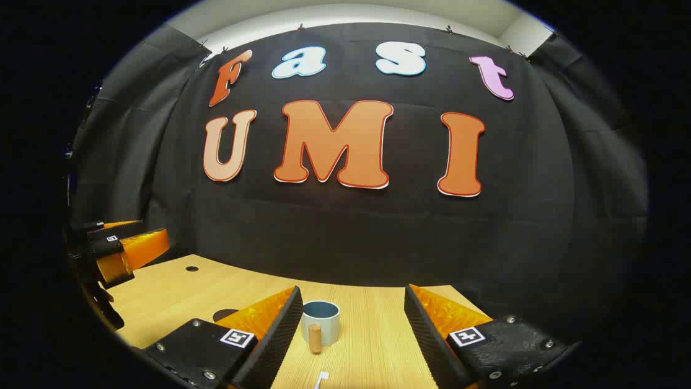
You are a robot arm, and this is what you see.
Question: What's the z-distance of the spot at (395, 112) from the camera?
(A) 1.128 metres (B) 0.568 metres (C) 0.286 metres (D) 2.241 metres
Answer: (B) 0.568 metres

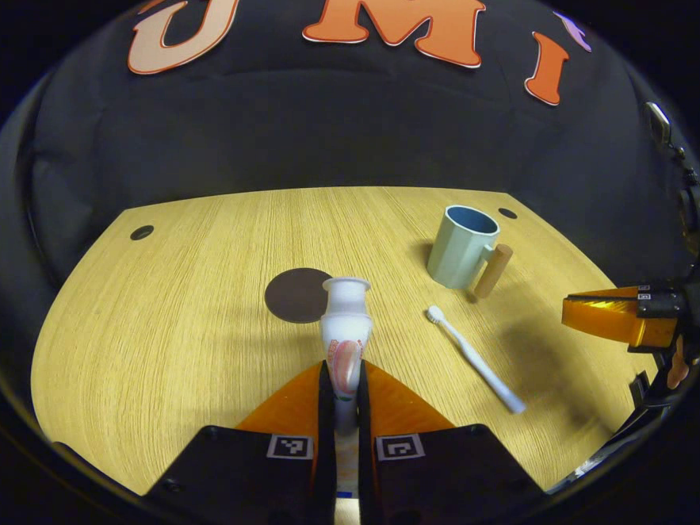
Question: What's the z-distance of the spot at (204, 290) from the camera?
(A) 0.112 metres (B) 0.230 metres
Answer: (B) 0.230 metres

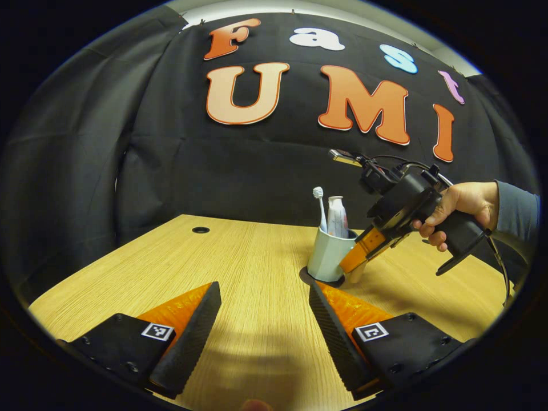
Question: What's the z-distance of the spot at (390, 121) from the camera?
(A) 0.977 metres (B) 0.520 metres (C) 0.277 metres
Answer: (B) 0.520 metres

